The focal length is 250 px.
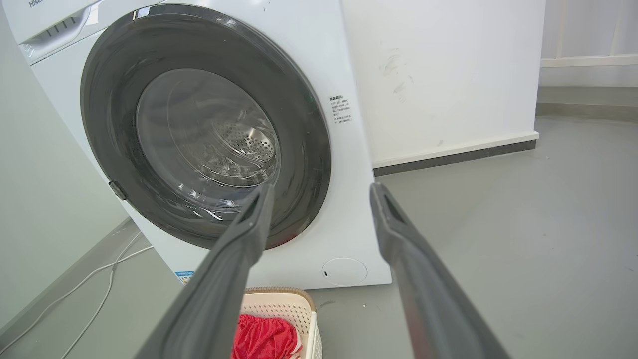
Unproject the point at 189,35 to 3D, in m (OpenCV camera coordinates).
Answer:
(-0.186, -0.208, 0.361)

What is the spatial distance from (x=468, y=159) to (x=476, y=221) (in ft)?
1.277

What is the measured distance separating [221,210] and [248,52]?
14.59 inches

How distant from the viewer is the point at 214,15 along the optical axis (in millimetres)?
336

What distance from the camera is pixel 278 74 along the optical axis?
36.8 cm

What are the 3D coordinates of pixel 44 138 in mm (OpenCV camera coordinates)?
(-1153, -159, 1003)

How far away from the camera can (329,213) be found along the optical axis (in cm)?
53.7

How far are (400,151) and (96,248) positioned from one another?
58.89 inches

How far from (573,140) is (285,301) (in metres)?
1.276

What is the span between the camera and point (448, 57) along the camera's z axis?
87.9 centimetres

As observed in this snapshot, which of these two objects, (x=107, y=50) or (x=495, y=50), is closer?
(x=107, y=50)

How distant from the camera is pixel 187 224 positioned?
57.2 cm

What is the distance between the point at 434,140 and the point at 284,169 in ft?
2.635

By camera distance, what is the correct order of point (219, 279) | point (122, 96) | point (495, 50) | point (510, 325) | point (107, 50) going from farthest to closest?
point (495, 50)
point (510, 325)
point (122, 96)
point (107, 50)
point (219, 279)

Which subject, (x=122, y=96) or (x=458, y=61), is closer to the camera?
(x=122, y=96)

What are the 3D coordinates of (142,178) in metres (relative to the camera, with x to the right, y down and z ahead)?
(-0.380, 0.005, 0.538)

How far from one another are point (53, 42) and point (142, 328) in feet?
2.635

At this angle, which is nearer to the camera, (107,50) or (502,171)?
(107,50)

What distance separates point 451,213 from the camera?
834 millimetres

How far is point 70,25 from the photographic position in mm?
409

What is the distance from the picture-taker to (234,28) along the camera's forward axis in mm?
339

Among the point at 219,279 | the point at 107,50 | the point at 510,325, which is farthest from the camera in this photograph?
the point at 510,325

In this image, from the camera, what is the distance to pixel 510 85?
0.903m
